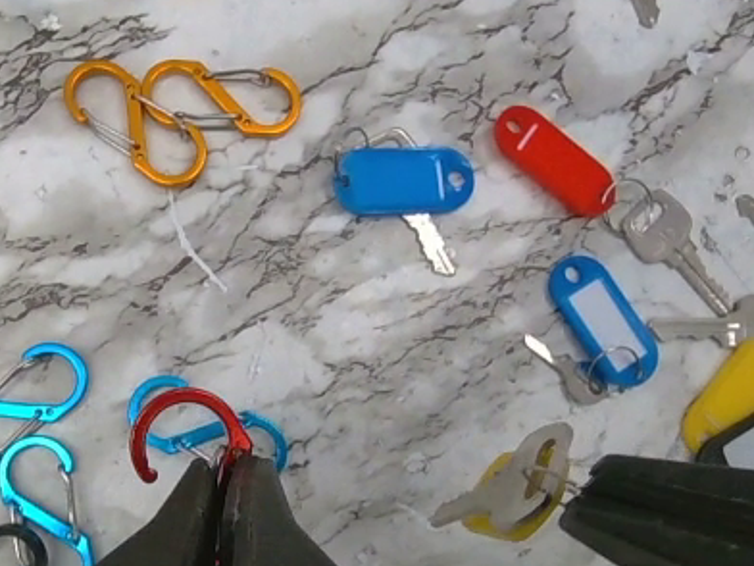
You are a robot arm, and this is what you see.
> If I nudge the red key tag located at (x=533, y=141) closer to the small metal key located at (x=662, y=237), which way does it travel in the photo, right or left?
right
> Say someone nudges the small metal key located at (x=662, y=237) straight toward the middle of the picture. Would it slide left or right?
left
